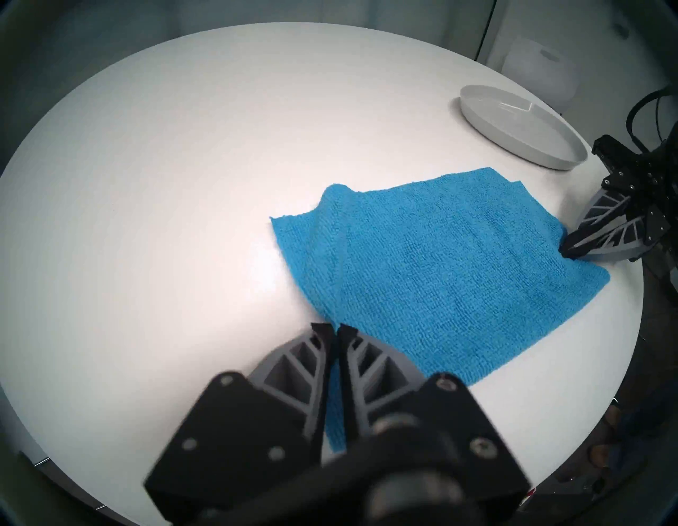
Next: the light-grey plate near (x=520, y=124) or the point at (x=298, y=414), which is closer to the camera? The point at (x=298, y=414).
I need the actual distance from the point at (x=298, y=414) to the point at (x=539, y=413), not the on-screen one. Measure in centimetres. 13.1 cm.
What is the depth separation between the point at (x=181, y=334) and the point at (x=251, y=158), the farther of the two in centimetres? 8.7 cm.
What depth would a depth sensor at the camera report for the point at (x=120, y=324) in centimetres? 12.0 cm.
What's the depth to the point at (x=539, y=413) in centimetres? 11.3 cm.
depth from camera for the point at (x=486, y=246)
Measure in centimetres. 17.2 cm.
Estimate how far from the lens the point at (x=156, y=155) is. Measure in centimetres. 20.2 cm.
